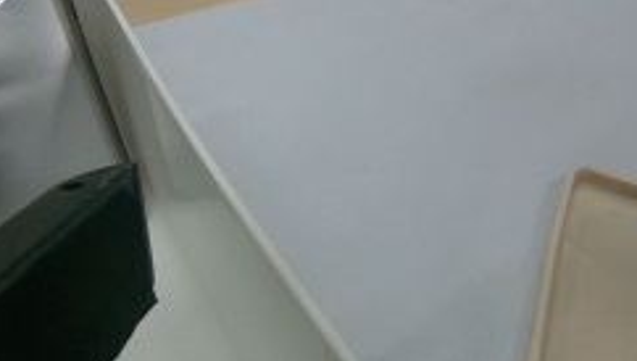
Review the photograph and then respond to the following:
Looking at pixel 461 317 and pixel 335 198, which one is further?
pixel 335 198

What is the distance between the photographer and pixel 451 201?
302 mm

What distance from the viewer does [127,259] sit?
0.091 metres

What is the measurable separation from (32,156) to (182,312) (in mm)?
93

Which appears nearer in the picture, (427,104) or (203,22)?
(427,104)

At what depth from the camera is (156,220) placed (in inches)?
10.89

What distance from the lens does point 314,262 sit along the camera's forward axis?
0.270 meters

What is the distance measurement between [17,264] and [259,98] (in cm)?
29.9

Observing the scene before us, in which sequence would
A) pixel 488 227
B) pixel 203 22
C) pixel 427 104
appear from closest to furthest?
pixel 488 227
pixel 427 104
pixel 203 22

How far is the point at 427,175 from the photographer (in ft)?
1.039

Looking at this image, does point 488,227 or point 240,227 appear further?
point 488,227

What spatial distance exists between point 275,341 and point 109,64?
16.1cm

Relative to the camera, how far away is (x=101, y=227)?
0.084m

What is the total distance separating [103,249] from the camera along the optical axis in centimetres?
8.4

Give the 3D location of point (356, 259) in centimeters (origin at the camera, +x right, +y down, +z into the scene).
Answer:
(1.9, 3.7, 27.2)

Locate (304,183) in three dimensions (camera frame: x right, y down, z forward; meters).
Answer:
(-0.007, 0.001, 0.308)

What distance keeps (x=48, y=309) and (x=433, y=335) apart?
0.196 metres

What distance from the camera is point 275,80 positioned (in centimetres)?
37.6

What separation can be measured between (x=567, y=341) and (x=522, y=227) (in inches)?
2.57

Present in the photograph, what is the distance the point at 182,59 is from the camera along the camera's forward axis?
38.7cm

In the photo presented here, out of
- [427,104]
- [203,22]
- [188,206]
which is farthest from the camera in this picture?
[203,22]

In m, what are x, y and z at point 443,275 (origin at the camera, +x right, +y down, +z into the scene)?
(0.059, 0.044, 0.267)

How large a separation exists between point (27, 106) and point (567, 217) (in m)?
0.263
